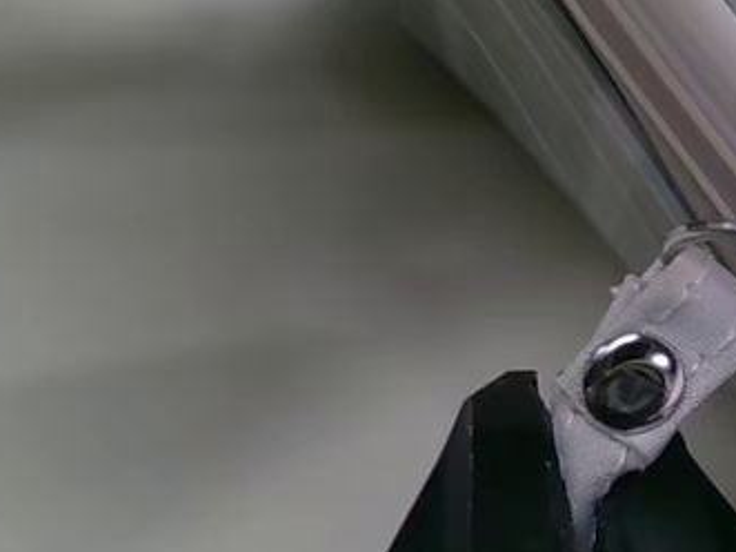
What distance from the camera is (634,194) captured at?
88 millimetres

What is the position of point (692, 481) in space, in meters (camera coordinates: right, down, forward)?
(0.026, 0.017, 0.068)

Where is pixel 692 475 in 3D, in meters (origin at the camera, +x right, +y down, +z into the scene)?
(0.027, 0.016, 0.069)

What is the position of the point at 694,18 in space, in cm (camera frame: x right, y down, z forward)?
(2.8, -2.2, 7.5)

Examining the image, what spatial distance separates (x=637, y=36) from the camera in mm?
78

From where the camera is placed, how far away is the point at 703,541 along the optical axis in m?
0.063

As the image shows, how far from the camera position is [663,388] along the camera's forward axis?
7.0 centimetres

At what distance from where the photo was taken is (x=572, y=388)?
0.237 ft

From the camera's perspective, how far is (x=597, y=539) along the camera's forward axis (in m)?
0.067

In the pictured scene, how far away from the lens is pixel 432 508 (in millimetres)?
68

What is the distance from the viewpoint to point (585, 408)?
7.2cm

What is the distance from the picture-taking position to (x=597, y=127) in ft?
0.281
